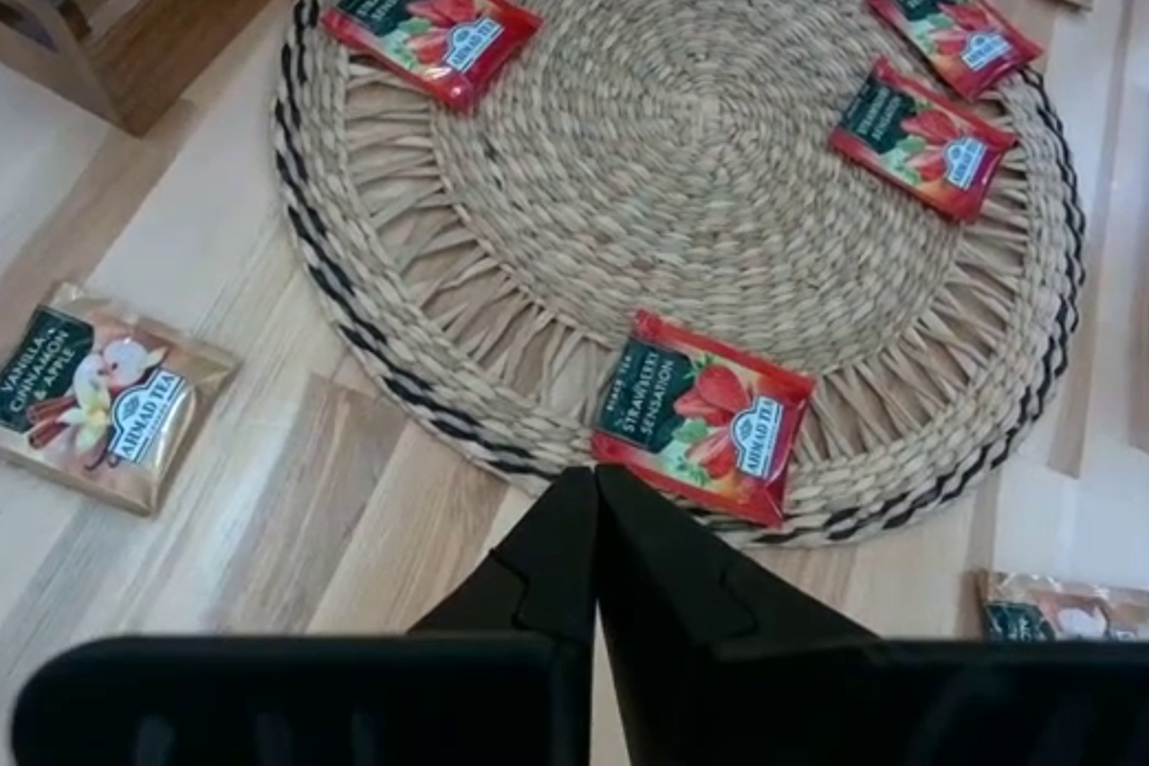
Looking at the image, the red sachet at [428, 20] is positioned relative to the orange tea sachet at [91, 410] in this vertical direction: up.
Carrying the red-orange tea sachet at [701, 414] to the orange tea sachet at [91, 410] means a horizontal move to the left in the frame.
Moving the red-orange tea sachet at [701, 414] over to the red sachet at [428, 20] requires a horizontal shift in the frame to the left.
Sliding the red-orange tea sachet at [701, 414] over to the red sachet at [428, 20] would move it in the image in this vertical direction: up.
